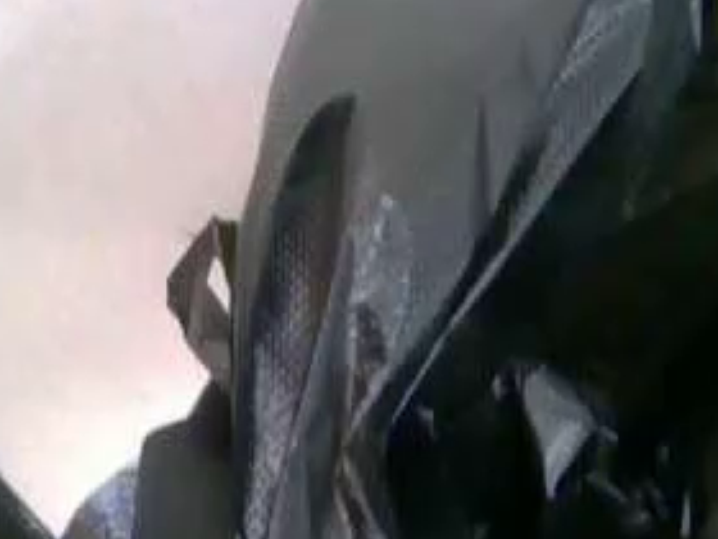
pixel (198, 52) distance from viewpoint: 357 millimeters.
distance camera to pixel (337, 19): 126 millimeters.
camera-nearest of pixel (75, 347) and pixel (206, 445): Pixel (206, 445).
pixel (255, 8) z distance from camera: 349 millimeters.
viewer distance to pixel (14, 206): 394 millimeters.
